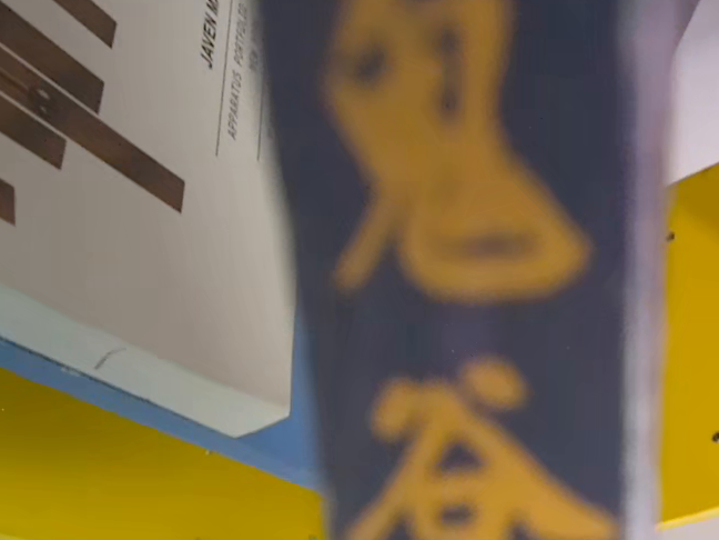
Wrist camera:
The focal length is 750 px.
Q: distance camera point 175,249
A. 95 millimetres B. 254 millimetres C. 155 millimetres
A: B
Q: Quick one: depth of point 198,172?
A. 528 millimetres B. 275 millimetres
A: B
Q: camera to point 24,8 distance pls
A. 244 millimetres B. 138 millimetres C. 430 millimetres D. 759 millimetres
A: A
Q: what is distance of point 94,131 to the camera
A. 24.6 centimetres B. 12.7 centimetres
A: A
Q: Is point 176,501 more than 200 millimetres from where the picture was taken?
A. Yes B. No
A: A
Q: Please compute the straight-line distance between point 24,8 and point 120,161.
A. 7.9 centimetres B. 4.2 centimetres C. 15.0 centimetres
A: B
